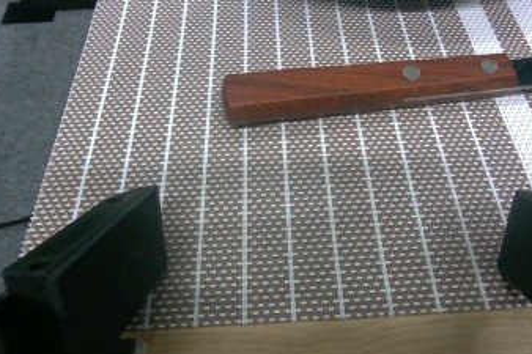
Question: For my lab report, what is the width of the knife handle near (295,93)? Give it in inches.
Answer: 0.6 inches

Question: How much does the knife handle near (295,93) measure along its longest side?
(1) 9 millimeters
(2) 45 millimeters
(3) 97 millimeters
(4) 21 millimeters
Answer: 3

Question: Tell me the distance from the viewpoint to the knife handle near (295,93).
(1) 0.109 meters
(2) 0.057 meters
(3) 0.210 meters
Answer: 1

